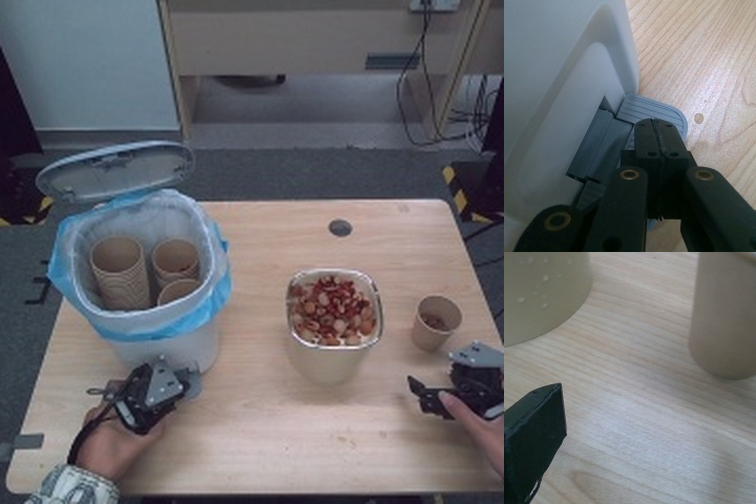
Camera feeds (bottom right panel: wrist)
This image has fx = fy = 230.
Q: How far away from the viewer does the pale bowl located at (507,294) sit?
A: 129 mm
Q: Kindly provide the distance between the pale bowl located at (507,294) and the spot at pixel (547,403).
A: 84 mm
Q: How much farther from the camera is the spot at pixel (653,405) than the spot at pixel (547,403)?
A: 56 mm
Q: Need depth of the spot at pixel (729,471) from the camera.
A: 113 mm
